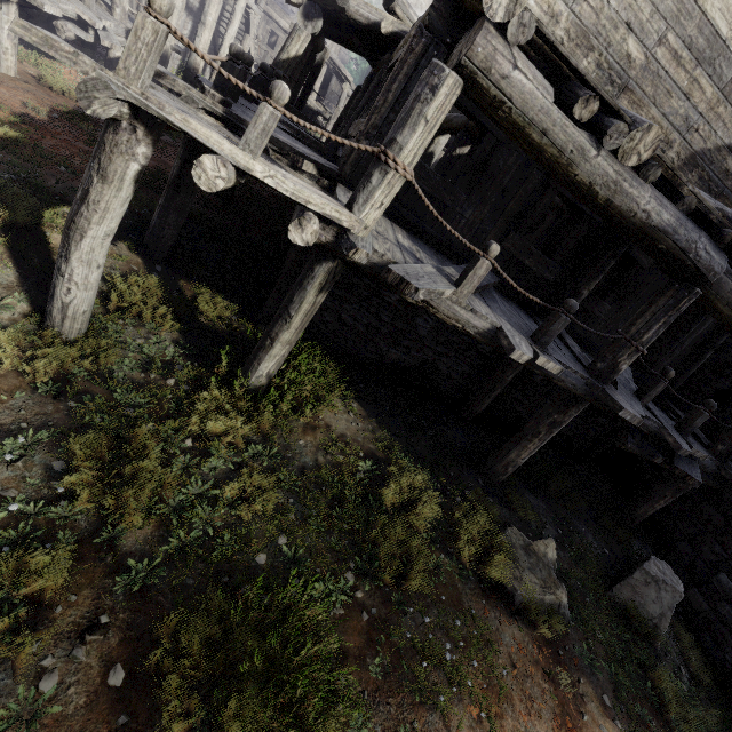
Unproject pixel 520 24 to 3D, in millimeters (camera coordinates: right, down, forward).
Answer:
(1470, -3239, 3473)

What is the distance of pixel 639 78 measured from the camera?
19.2 ft

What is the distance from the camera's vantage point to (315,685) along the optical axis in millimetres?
2885

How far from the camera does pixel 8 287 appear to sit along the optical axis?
4.51m

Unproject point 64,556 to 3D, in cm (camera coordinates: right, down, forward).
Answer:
(-236, 149, 287)

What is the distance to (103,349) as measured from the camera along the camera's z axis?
472cm

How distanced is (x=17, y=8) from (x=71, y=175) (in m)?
5.07

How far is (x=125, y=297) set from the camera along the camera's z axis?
5.27 metres

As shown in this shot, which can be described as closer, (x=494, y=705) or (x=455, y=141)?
(x=494, y=705)

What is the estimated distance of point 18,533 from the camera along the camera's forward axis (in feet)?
9.60

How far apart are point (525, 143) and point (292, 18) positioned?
104 feet

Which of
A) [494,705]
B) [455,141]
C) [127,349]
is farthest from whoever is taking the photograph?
[455,141]

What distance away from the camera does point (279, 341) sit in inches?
188

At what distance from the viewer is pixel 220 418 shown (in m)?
4.54

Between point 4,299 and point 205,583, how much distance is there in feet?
13.8

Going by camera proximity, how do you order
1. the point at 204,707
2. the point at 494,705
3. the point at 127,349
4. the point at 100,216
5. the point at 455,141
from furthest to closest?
the point at 455,141
the point at 127,349
the point at 100,216
the point at 494,705
the point at 204,707

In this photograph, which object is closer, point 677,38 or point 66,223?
point 66,223

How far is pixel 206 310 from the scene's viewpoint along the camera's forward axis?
631cm

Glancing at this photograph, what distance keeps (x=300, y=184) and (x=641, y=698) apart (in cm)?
770

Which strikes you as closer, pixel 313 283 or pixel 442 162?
pixel 313 283

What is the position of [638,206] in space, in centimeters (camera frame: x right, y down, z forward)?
(332, -194, 446)

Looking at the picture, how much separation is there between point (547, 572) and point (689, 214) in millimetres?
5397

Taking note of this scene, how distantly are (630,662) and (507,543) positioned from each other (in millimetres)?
2168
